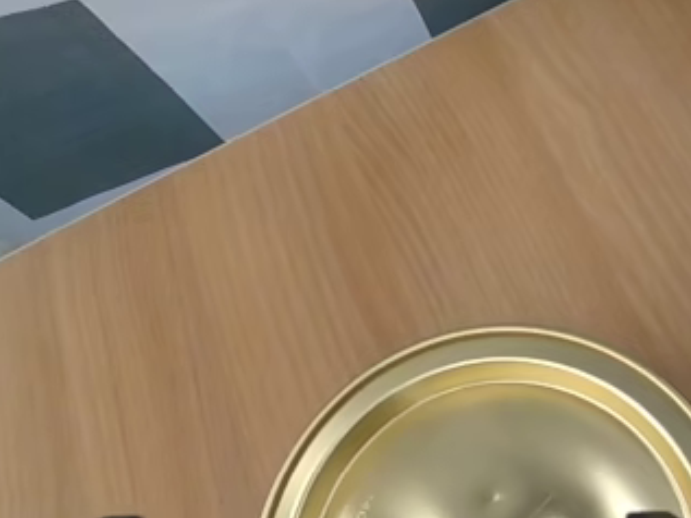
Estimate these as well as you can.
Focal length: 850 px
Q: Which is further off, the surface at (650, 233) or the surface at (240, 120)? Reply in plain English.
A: Between the surface at (650, 233) and the surface at (240, 120), the more distant from the lens is the surface at (240, 120).
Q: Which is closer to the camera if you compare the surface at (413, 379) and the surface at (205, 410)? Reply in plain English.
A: Comparing how far the surface at (413, 379) and the surface at (205, 410) are from the camera, the nearer is the surface at (413, 379).
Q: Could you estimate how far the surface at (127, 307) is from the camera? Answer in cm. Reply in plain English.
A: The estimated depth of the surface at (127, 307) from the camera is 47.5 centimetres.
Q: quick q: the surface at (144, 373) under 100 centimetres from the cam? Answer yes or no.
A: Yes.
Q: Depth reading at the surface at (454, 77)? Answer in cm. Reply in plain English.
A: Looking through the camera, the surface at (454, 77) is about 45.5 centimetres away.
